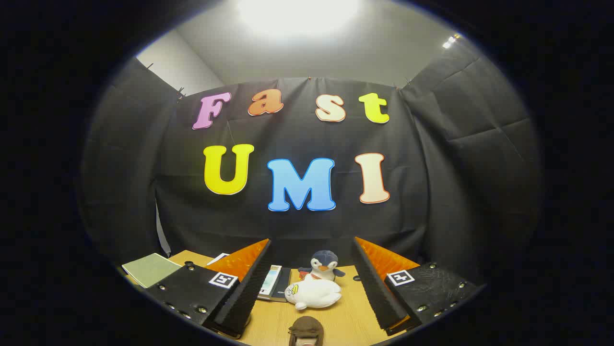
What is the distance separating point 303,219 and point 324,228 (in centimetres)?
12.0

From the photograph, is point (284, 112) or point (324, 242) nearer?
point (324, 242)

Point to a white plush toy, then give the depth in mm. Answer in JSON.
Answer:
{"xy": [312, 292], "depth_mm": 373}

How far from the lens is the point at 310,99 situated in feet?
2.890

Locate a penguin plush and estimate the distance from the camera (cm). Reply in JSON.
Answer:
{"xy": [323, 265], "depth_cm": 47.0}

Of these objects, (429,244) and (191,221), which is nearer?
(429,244)

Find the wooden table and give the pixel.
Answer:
(350, 317)

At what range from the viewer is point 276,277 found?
0.516 m

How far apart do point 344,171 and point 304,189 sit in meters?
0.238

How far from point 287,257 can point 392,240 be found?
59.8 centimetres

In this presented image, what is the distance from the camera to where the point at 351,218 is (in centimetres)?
78.2

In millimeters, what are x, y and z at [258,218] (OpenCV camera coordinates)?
(-282, 237, 776)

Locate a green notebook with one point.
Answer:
(149,268)

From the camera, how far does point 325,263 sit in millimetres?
473

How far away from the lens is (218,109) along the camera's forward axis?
873mm

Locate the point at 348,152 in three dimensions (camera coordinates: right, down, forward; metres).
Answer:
(0.201, -0.170, 0.833)

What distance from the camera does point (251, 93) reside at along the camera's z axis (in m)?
0.892

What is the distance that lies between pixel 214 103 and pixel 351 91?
101.3cm

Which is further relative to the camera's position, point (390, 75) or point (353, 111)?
point (390, 75)

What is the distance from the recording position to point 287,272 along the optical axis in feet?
1.988

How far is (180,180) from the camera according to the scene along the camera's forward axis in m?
0.787
